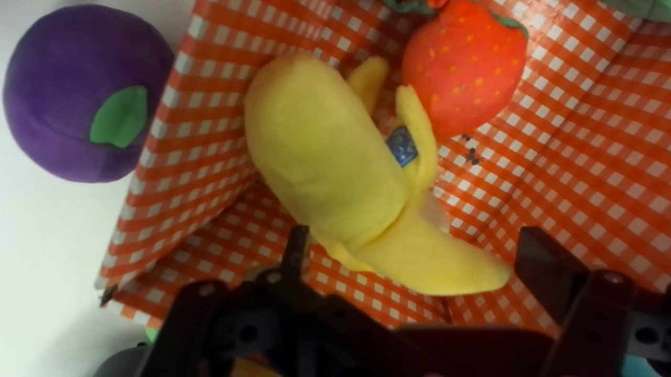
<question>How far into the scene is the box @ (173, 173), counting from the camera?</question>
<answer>approx. 13.1 cm</answer>
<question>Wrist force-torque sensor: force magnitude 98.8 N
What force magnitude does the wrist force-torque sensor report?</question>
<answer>The wrist force-torque sensor reports a force magnitude of 98.8 N.</answer>
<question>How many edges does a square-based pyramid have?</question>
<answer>A square-based pyramid has eight edges.</answer>
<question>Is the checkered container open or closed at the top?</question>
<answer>Open</answer>
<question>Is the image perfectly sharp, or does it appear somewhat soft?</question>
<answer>The image appears somewhat soft, with fine details slightly blurred.</answer>
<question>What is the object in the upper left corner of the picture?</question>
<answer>A purple toy fruit with a green leaf</answer>
